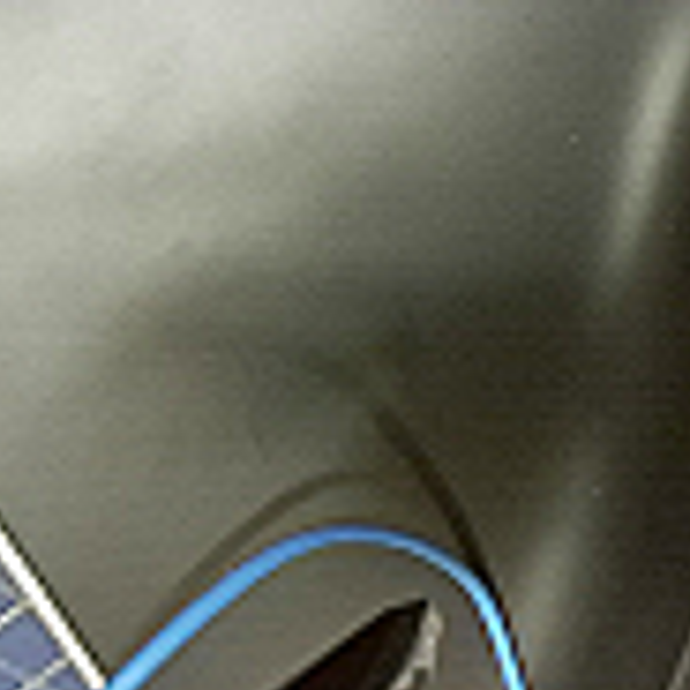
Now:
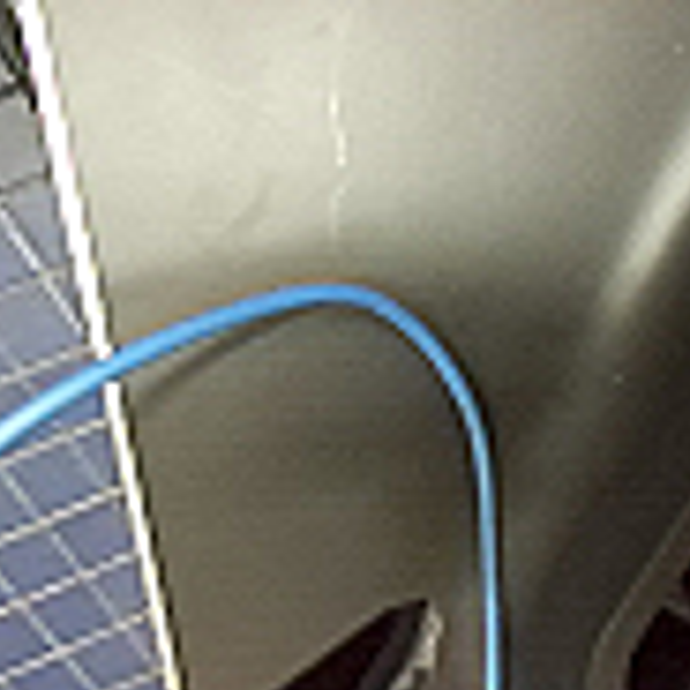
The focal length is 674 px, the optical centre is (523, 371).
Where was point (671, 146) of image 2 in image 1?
[591, 241]
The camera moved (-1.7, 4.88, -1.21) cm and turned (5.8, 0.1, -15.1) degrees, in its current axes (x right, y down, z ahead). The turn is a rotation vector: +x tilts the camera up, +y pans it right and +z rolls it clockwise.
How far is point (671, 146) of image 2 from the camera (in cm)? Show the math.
Same point in image 1: (591, 241)
Lens distortion: small
Without the rotation = (591, 241) rotated by (-5.8, -0.1, 15.1) degrees = (611, 332)
Shift in y = 332 - 146 = 186 px
Pixels from centre = 332 - 371 = -39 px
Depth = (focal length * move down - pixels from centre * move ahead) / shift = (674 * 4.88 - (-39) * (-1.21)) / 186 = (3289.12 - 47.19) / 186 = 3241.93 / 186 = 17.4 cm
